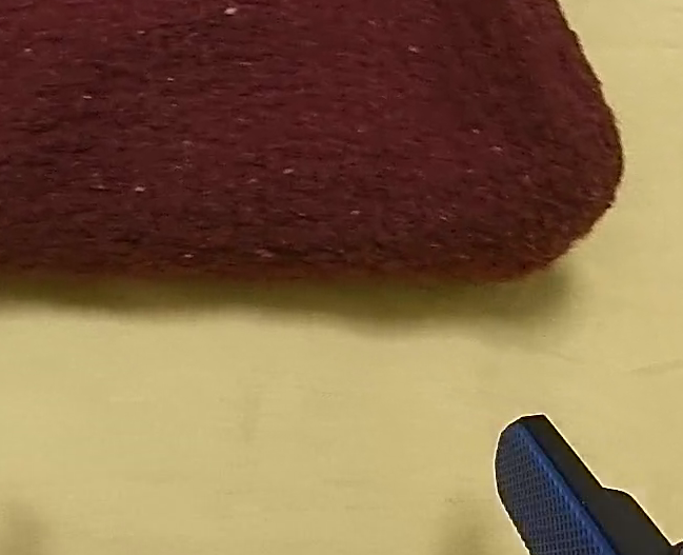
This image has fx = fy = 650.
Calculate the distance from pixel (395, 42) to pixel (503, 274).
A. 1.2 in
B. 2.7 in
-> B. 2.7 in
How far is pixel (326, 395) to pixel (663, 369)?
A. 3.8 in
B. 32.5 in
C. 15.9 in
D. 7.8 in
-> A. 3.8 in
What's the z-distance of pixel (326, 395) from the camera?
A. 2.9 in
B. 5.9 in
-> B. 5.9 in
